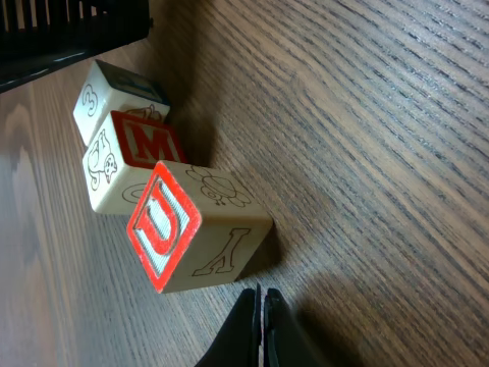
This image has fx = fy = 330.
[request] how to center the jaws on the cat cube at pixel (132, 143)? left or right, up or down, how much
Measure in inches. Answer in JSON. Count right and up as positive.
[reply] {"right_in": -2.0, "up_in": 1.3}
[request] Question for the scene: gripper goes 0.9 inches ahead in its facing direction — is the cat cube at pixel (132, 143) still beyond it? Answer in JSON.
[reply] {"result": true}
